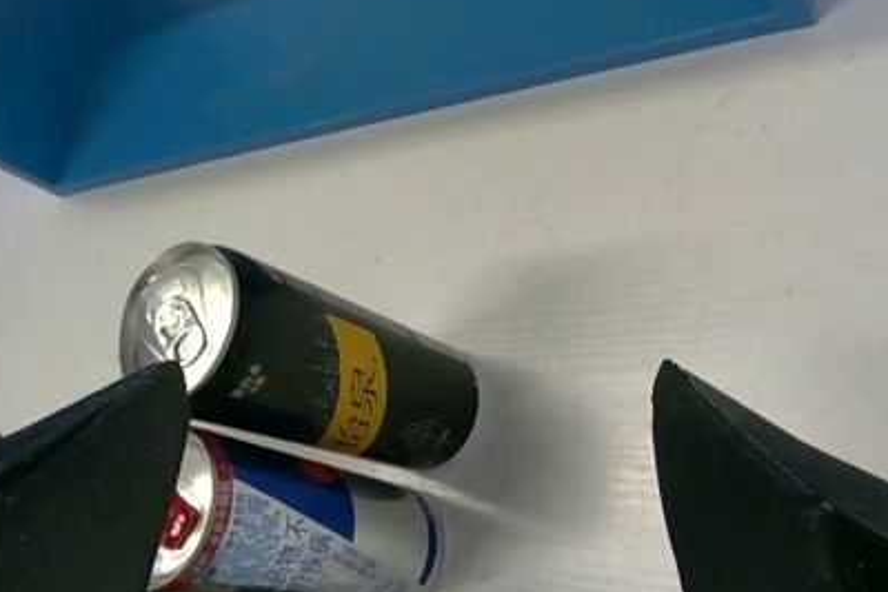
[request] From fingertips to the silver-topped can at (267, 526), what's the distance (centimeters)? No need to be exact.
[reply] 15 centimeters
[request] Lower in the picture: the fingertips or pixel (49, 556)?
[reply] pixel (49, 556)
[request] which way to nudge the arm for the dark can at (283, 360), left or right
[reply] left
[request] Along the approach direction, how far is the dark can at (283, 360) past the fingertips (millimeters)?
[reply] 75 millimeters
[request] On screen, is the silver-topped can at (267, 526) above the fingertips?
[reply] no
